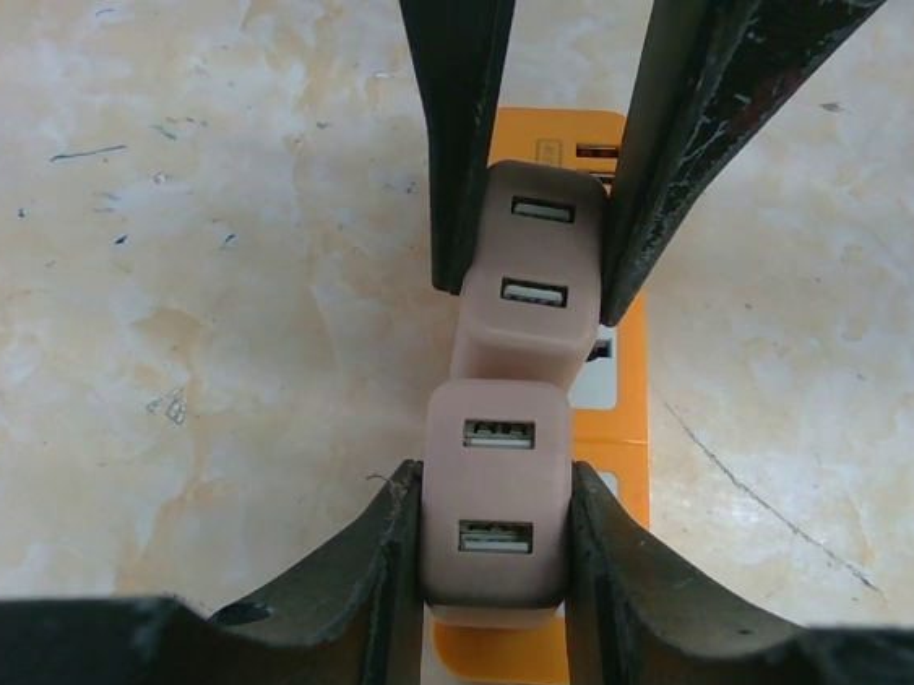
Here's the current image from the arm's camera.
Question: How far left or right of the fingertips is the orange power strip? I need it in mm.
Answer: 16 right

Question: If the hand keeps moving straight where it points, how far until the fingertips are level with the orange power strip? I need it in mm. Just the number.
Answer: 106

